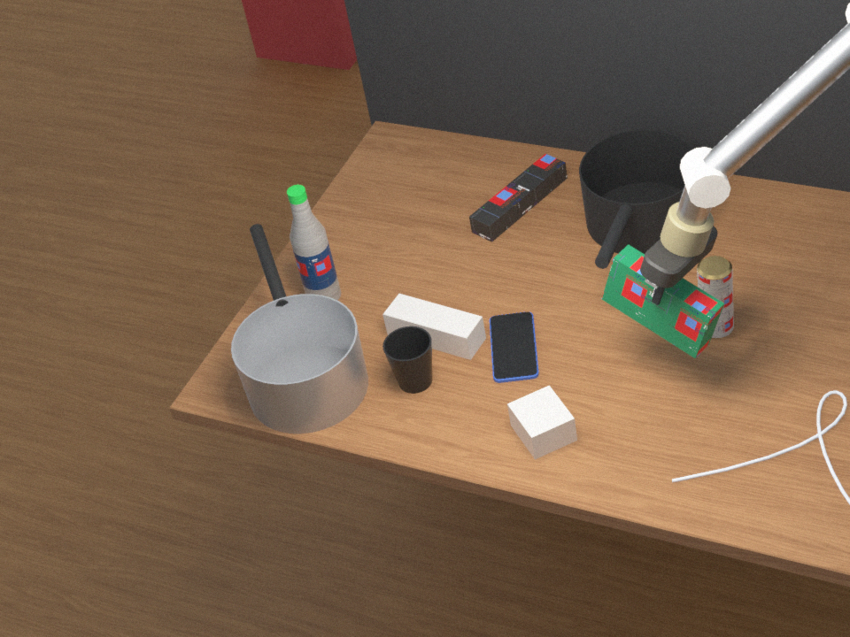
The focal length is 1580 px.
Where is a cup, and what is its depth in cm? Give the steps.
Pixel: (410, 357)
Opposite edges: (407, 326), (407, 392)
Apparent size = 392 - 326 = 66 px
Physical size ≈ 10.3 cm
Distance from the camera = focal length · physical size / apparent size = 1580 · 10.3 / 66 = 246.6 cm
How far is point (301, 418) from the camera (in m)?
2.442
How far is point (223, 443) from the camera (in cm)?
366.9
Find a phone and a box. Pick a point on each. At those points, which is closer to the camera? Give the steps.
Phone: pixel (513, 347), depth ≈ 252.2 cm
Box: pixel (675, 310), depth ≈ 228.0 cm
Comparison: 228.0 < 252.2
Closer to the camera: box
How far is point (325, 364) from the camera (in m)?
2.566
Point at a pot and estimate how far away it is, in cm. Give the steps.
Pixel: (297, 355)
Opposite edges: (233, 339), (351, 313)
Apparent size = √((351 - 233)² + (339 - 313)²) = 121 px
Physical size ≈ 19.1 cm
Distance from the camera = focal length · physical size / apparent size = 1580 · 19.1 / 121 = 249.4 cm
